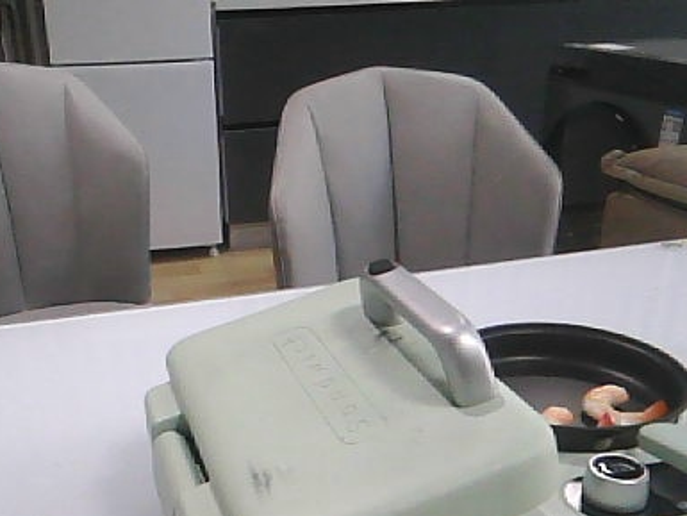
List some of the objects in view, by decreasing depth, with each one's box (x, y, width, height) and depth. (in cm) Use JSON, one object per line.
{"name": "gray upholstered chair", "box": [269, 68, 291, 219], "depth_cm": 146.8}
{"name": "shrimp", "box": [582, 384, 87, 43], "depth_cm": 58.4}
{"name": "shrimp", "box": [541, 405, 34, 20], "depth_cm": 57.3}

